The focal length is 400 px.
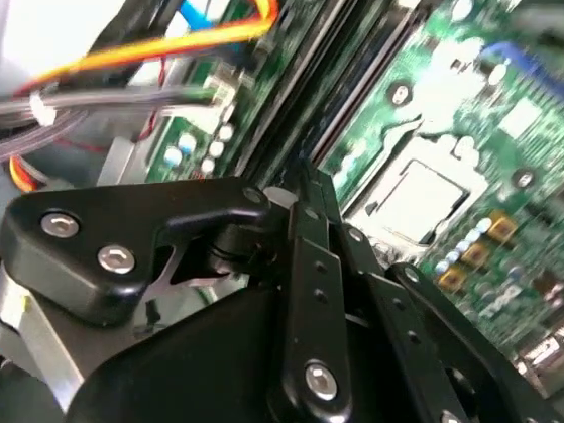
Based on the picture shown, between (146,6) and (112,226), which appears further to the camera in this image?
(146,6)

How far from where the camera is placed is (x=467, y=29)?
0.522 feet

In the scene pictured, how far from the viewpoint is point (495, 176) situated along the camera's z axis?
0.621 feet

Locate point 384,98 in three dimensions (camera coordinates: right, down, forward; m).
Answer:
(0.045, -0.049, 0.174)

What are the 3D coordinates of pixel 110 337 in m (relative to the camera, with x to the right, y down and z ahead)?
(-0.031, 0.023, 0.071)

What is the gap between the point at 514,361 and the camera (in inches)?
9.59

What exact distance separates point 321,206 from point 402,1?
0.260 ft

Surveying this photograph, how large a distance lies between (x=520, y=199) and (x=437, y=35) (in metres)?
0.091

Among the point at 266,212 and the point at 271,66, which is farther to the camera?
the point at 271,66

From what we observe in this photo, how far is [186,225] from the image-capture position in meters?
0.096

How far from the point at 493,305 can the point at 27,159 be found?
267 millimetres

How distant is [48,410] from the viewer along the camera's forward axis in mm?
215

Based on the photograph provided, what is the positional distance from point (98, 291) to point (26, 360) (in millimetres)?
32

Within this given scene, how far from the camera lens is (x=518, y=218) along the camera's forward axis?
0.655ft

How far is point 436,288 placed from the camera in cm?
12.2

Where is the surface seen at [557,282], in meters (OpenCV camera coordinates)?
(0.150, 0.039, 0.217)

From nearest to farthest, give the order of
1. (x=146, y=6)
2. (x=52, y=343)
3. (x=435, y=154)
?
(x=52, y=343) < (x=146, y=6) < (x=435, y=154)

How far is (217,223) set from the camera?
107 millimetres

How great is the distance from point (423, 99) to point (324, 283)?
0.384 ft

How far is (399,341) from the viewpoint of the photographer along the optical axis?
0.082m

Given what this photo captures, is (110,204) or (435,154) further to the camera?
(435,154)

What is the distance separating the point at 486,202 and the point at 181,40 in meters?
0.158

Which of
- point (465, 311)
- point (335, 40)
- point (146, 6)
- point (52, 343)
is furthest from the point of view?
point (465, 311)
